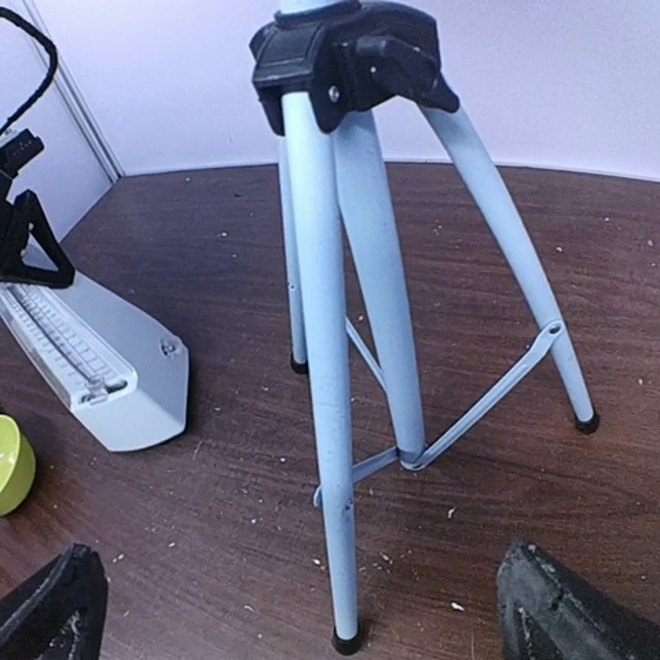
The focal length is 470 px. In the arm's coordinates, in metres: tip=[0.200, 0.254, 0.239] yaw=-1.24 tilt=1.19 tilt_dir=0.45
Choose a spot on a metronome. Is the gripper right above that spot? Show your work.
Metronome: at (107, 371)
Where the gripper would land: (400, 642)
Error right in the picture ~ -0.192 m
Error up in the picture ~ 0.194 m
Picture right, in the arm's axes = (cos(yaw), sin(yaw)) = (cos(-1.24), sin(-1.24)) = (0.325, -0.946)
Picture up, in the arm's axes = (-sin(yaw), cos(yaw)) = (0.946, 0.325)
Move = error right * picture right + error up * picture up = -0.192 * (0.325, -0.946) + 0.194 * (0.946, 0.325) = (0.121, 0.245) m
New position = tip + move = (0.200, 0.254) + (0.121, 0.245) = (0.321, 0.499) m
Length of the move = sqrt(0.121**2 + 0.245**2) = 0.273 m
Lined up (within 0.02 m)? 0.273 >= 0.02, so no
